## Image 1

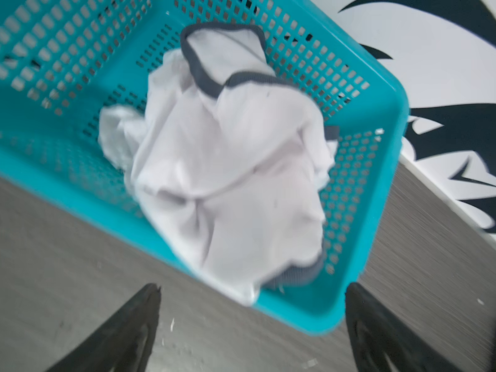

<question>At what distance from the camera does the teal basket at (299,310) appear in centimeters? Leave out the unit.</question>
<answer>17.6</answer>
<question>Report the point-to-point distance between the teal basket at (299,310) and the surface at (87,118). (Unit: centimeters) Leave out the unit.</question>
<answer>28.7</answer>
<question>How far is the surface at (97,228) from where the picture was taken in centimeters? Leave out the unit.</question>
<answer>23.0</answer>
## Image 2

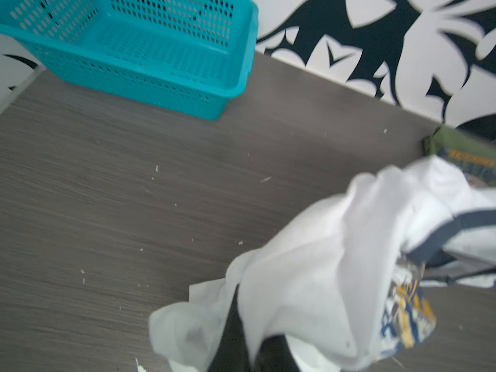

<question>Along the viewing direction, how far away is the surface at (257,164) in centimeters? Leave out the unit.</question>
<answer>39.1</answer>
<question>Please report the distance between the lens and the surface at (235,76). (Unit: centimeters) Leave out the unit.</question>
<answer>35.2</answer>
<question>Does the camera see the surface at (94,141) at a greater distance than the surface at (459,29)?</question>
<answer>No.</answer>
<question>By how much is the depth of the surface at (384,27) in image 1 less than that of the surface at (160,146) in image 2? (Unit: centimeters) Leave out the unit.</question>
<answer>10.1</answer>
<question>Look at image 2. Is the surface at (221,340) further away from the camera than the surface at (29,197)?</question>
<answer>No.</answer>
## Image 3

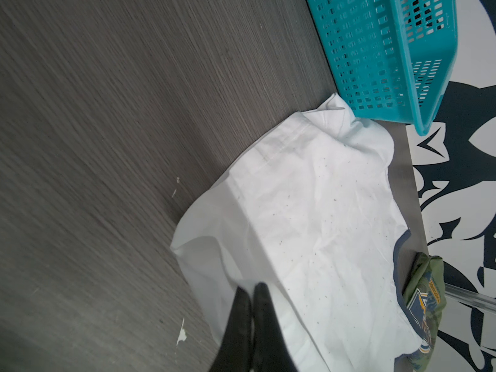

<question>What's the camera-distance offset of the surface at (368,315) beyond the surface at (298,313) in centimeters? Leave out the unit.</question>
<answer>10.0</answer>
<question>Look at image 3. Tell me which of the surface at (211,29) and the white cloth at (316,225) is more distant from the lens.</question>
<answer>white cloth at (316,225)</answer>
